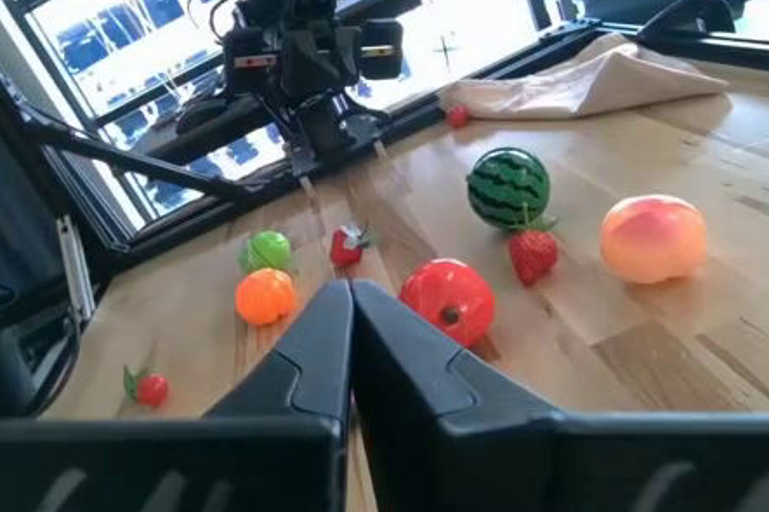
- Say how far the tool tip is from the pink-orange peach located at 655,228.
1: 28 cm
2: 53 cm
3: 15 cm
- 1: 28 cm
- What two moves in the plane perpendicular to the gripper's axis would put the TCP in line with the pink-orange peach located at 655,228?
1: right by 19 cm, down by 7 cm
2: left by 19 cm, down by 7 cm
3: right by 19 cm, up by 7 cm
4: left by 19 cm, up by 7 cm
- 1: right by 19 cm, down by 7 cm
